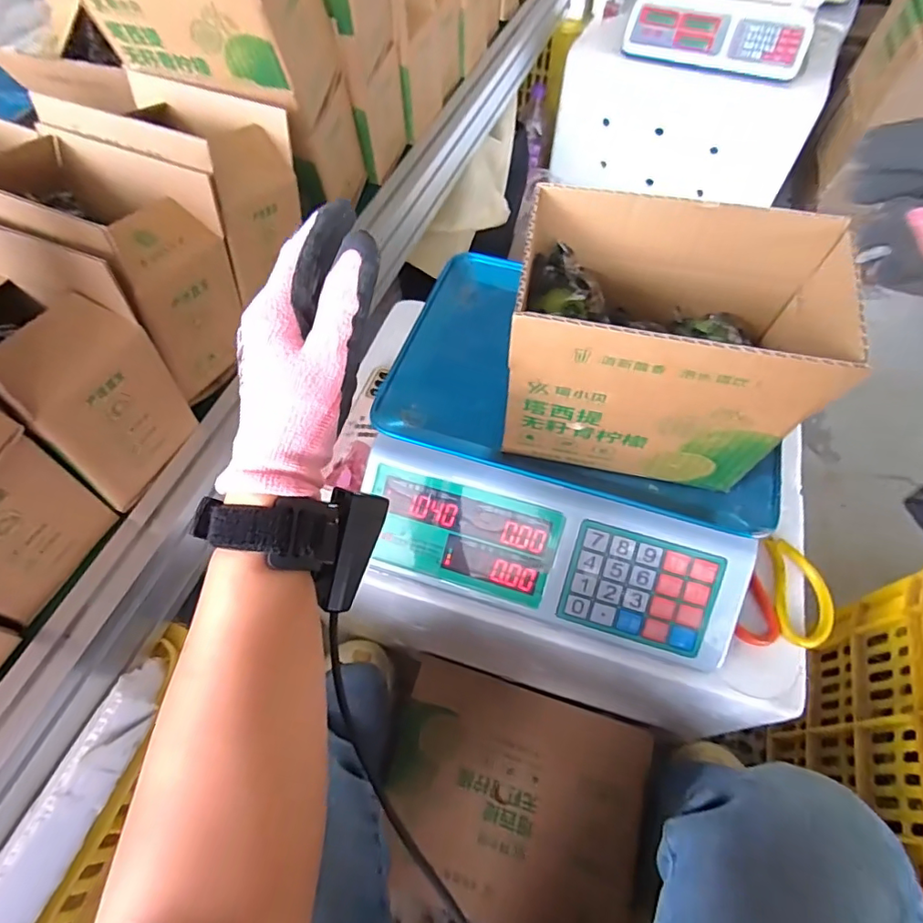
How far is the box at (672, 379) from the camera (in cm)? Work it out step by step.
Edge pixels: (508, 340), (866, 340)
True size ~ 24.5 cm
Apparent size = 866 - 508 = 358 px
Focal length ~ 530 px
Distance = focal length * true size / apparent size = 530 * 24.5 / 358 = 36.3 cm
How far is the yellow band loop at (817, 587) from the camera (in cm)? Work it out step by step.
Edge pixels: (792, 545), (808, 650)
True size ~ 9.5 cm
Apparent size = sqrt((808 - 792)**2 + (650 - 545)**2) = 106 px
Distance = focal length * true size / apparent size = 530 * 9.5 / 106 = 47.5 cm
